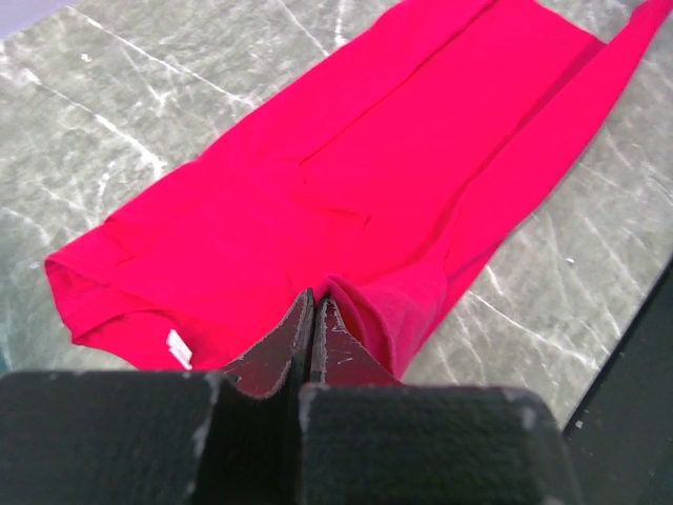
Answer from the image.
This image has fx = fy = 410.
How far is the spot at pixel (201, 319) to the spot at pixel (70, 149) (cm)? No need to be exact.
Approx. 24 centimeters.

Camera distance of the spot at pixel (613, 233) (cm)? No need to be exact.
Approx. 41 centimeters.

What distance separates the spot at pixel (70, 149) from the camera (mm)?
Approx. 416 millimeters.

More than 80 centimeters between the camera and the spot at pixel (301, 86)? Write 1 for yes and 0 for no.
0

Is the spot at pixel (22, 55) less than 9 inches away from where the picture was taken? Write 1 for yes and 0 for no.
0

